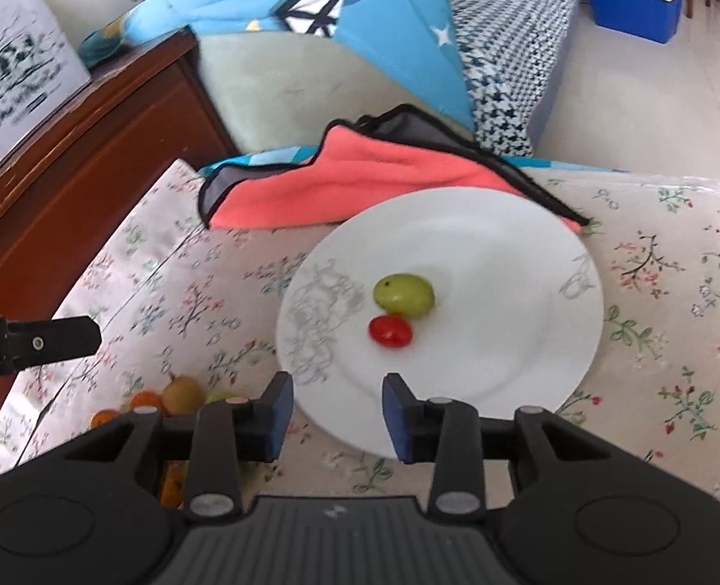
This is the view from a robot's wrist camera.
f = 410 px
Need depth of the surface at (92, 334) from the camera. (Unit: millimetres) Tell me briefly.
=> The surface at (92, 334) is at a depth of 163 millimetres.
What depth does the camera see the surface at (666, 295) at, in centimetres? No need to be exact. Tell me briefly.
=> Looking through the camera, the surface at (666, 295) is about 22 centimetres away.
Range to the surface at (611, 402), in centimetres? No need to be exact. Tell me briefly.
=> The surface at (611, 402) sits 19 centimetres from the camera.
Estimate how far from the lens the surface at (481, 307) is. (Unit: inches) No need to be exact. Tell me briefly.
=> From the lens, the surface at (481, 307) is about 10 inches away.
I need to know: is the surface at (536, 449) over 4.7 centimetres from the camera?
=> yes
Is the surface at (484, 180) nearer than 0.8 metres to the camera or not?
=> yes
